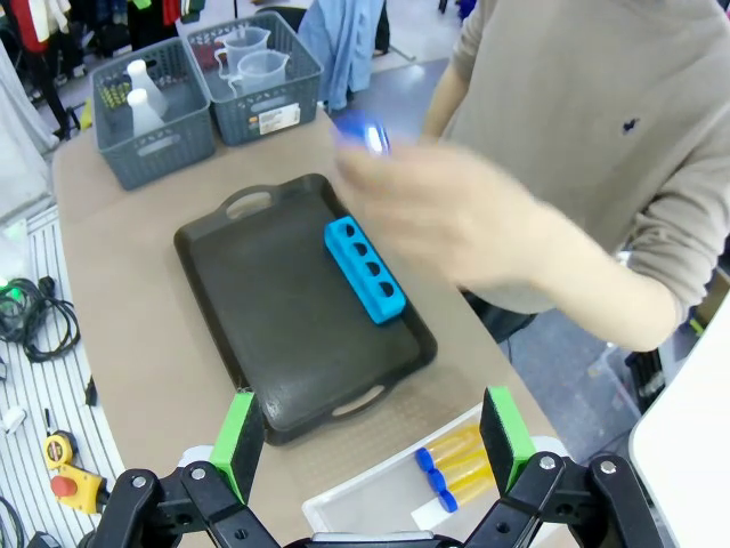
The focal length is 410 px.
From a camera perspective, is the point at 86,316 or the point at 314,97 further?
the point at 314,97

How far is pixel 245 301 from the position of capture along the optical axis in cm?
62.4

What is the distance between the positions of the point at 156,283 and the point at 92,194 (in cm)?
27.5

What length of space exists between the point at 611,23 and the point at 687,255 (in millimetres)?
256

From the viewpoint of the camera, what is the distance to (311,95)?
0.752 metres

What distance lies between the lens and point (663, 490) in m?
0.548

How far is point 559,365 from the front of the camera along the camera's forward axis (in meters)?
1.588

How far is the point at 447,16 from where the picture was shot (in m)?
2.805

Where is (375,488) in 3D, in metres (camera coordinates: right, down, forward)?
(0.014, 0.284, 0.525)

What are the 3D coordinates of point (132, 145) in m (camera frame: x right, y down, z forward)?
(-0.402, -0.236, 0.612)

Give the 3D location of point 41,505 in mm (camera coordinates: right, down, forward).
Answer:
(-631, 434, 537)

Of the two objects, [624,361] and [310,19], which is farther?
[310,19]

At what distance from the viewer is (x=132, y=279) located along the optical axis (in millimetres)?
625

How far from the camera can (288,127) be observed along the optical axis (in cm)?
80.5

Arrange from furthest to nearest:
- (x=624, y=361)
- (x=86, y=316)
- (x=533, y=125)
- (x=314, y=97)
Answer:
(x=624, y=361)
(x=314, y=97)
(x=86, y=316)
(x=533, y=125)

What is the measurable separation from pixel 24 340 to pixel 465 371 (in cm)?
87.6

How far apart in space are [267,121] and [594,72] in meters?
0.596

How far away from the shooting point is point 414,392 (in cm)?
59.1

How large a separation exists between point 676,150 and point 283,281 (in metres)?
0.573

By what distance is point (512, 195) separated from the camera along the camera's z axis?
0.254 m

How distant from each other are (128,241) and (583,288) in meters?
0.698

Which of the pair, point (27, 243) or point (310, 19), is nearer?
point (27, 243)

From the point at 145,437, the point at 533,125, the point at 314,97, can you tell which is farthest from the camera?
the point at 314,97
